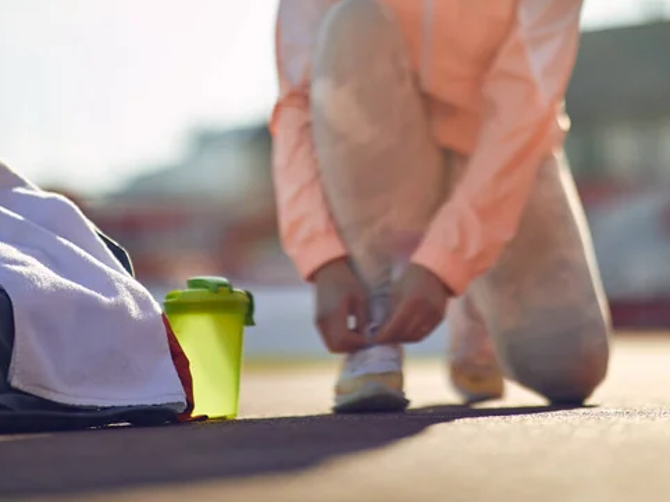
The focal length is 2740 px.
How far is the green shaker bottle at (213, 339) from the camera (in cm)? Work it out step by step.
Endpoints: (208, 276), (208, 419)
Real size ~ 15.7 cm
Apparent size = 419 - 276 = 143 px
Distance = focal length * real size / apparent size = 2740 * 15.7 / 143 = 300.8 cm
